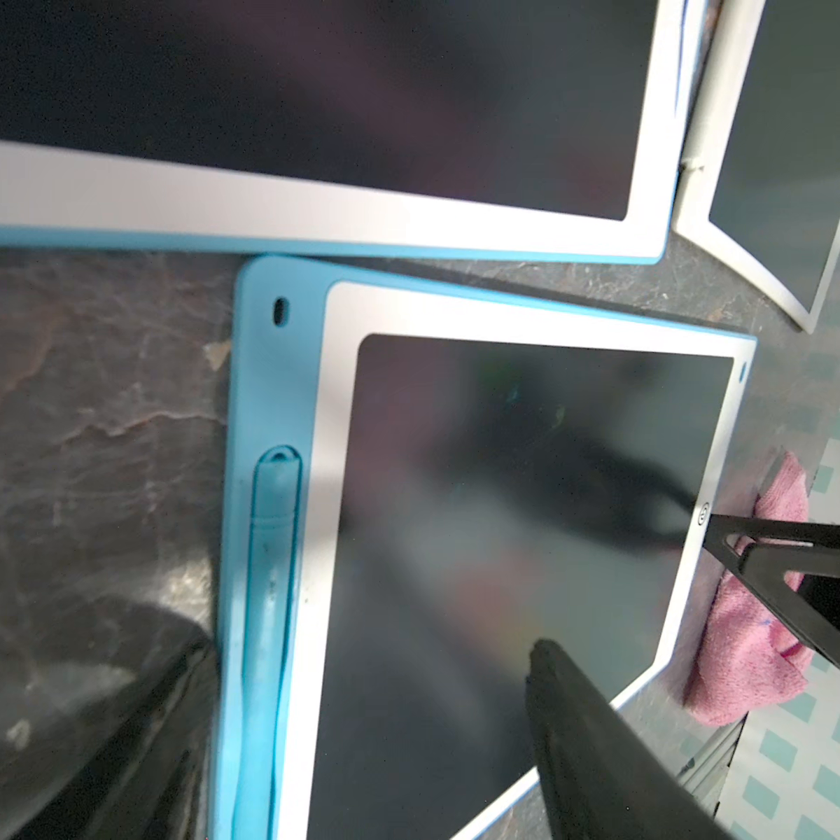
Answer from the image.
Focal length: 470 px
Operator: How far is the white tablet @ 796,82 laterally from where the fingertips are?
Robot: Right 184 millimeters.
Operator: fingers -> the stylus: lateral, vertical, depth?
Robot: Left 18 millimeters, up 38 millimeters, forward 14 millimeters.
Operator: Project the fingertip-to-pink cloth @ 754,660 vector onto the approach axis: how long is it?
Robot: 156 millimeters.
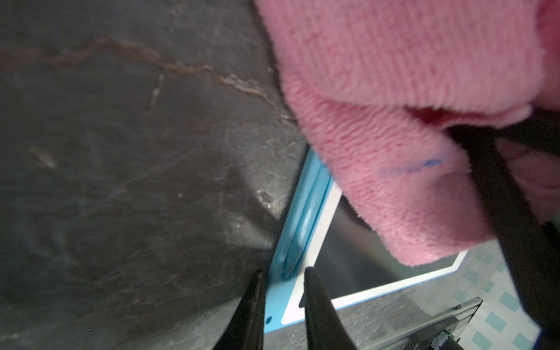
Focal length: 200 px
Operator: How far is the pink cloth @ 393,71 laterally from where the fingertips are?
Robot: Right 29 millimeters.
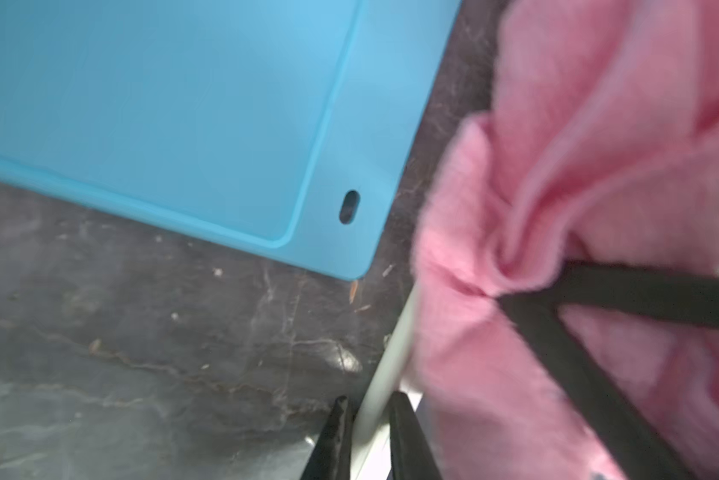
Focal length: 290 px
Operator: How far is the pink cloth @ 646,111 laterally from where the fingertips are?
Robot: Right 61 millimeters.
